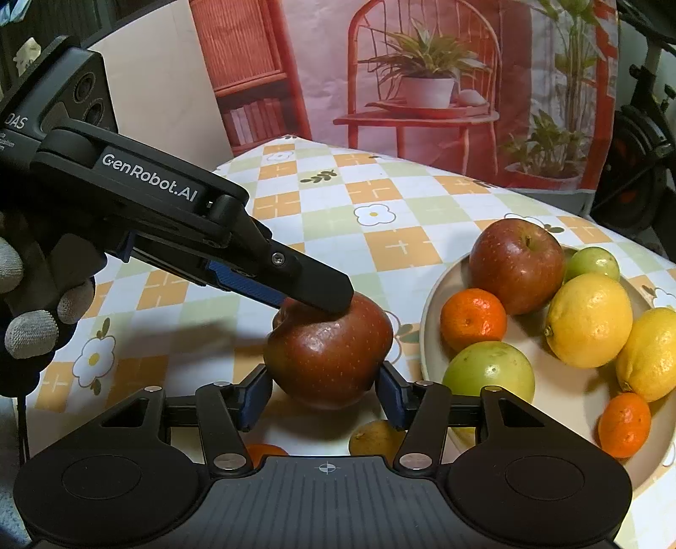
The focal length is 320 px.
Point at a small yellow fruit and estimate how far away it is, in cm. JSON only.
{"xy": [587, 327], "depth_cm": 12.2}
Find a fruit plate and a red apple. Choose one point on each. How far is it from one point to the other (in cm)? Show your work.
Fruit plate: at (571, 395), depth ≈ 13.9 cm
Red apple: at (325, 359), depth ≈ 11.9 cm
Difference across the image ≈ 15.2 cm
Depth difference = 13.9 - 11.9 = 2.0 cm
Straight-line distance = sqrt(difference across the image^2 + depth difference^2) = sqrt(15.2^2 + 2.0^2) = 15.3 cm
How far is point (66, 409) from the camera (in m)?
0.188
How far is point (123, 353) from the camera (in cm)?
22.4
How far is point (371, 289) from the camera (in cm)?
23.2
